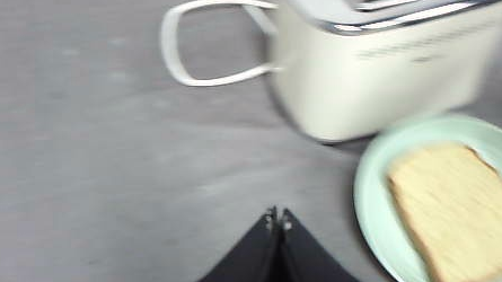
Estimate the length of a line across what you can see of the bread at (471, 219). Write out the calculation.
Physical size ≈ 15.8 cm
Opposite edges: (435, 145), (500, 276)
Size in pixels = √((500 − 435)² + (276 − 145)²) = 146 px
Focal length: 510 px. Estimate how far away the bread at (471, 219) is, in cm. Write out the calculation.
Depth = focal length × physical size ÷ size in pixels = 510 × 15.8 ÷ 146 = 55.2 cm
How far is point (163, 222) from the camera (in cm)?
53.0
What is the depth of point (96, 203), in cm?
54.2
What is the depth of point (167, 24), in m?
0.747
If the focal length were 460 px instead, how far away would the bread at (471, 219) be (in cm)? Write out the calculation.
Depth = focal length × physical size ÷ size in pixels = 460 × 15.8 ÷ 146 = 49.8 cm
